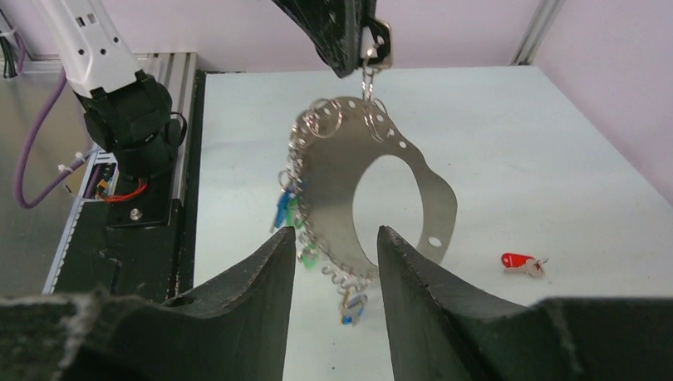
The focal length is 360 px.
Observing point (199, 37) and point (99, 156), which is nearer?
point (99, 156)

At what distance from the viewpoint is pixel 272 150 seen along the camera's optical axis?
1.803 ft

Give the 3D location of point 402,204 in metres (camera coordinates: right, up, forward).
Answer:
(0.093, -0.019, 0.503)

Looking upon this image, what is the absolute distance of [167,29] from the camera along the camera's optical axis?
665mm

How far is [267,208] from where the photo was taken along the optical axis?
47.8 cm

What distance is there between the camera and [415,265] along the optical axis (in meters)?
0.099

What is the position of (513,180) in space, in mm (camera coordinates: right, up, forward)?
(276, 16, 552)

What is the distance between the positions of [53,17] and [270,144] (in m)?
0.293

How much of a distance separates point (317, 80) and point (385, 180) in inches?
10.47

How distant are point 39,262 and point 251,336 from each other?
1.529 feet

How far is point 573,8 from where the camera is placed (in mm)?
694

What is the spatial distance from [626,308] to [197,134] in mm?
593

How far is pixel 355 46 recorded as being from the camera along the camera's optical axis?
0.170 m

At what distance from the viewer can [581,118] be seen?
2.196ft

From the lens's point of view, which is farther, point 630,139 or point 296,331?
point 630,139

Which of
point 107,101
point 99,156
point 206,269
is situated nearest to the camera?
point 107,101

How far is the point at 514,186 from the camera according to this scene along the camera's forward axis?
0.542 metres

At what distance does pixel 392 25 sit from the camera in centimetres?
73.1

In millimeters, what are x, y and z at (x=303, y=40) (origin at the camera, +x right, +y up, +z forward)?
(-66, 304, 724)

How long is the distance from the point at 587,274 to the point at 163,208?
1.801 ft

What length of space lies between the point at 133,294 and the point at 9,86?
0.485 metres

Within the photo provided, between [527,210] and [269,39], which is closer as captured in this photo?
[527,210]

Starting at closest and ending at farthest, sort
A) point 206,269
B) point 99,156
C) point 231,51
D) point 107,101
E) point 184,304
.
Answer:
1. point 184,304
2. point 107,101
3. point 206,269
4. point 99,156
5. point 231,51
